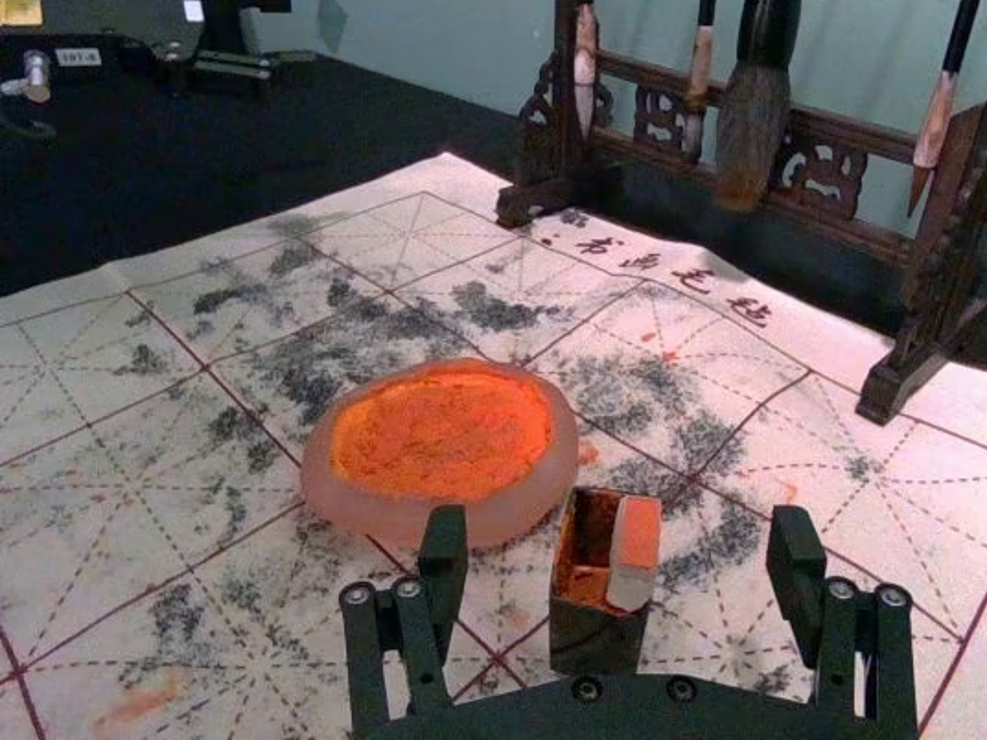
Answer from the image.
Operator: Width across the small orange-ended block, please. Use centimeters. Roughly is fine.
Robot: Approx. 1 centimetre
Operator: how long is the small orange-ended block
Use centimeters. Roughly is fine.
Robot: Approx. 3 centimetres
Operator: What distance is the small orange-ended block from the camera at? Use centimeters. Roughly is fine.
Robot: Approx. 18 centimetres
